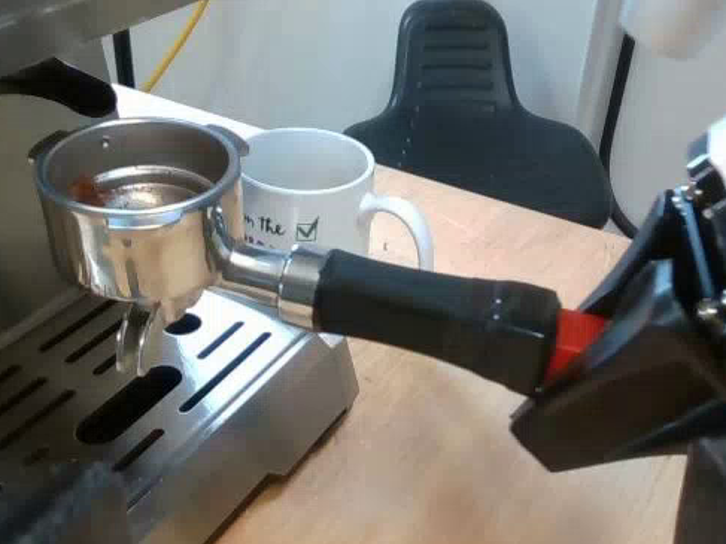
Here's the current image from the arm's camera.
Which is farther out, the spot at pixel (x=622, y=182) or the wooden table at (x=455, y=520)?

spot at pixel (x=622, y=182)

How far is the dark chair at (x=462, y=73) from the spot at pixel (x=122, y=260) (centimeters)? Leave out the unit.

99.8

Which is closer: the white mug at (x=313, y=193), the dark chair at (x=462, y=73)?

white mug

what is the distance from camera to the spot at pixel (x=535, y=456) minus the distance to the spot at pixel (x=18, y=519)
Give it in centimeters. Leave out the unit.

16.5

